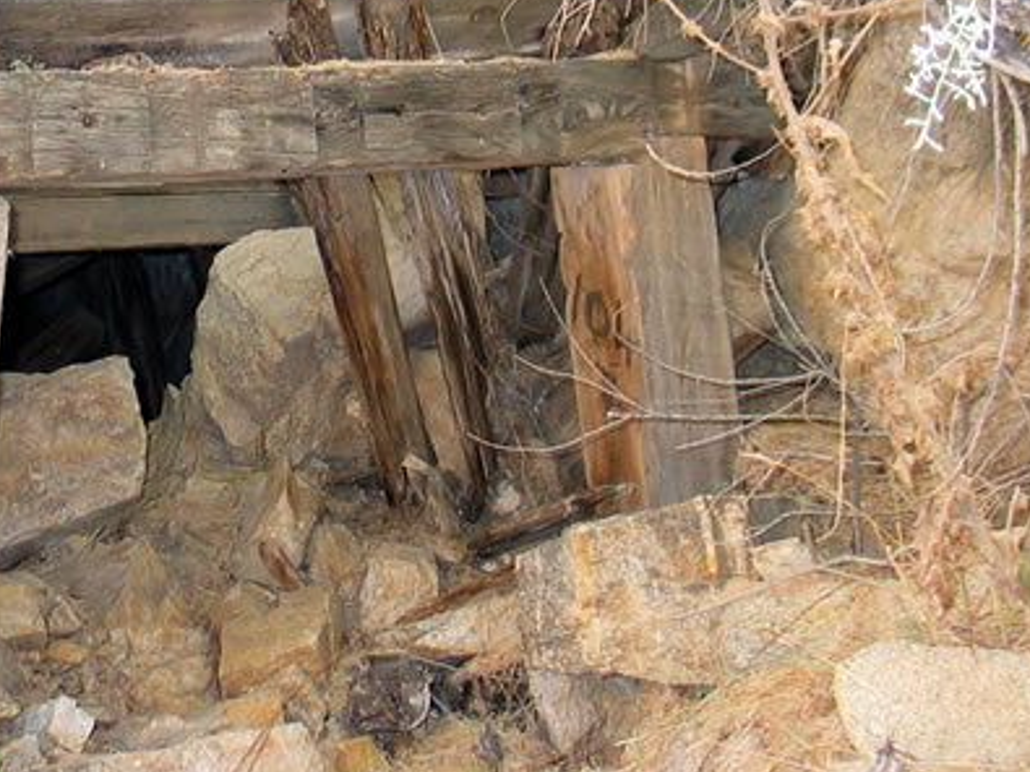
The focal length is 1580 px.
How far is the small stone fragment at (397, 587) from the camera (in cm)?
564.1
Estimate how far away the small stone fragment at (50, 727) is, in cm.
458.6
